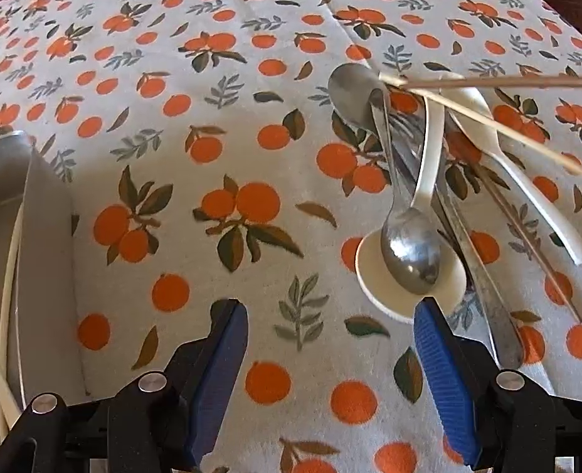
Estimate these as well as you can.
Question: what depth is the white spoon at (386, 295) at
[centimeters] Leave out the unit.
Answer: 17.4

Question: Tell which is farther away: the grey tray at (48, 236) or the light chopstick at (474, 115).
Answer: light chopstick

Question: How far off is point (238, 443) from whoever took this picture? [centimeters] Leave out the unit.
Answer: 15.8

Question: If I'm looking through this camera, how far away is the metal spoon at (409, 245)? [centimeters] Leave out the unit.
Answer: 17.6

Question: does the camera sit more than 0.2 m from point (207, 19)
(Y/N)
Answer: Y

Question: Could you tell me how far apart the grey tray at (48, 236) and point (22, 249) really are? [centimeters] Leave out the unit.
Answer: 3.1

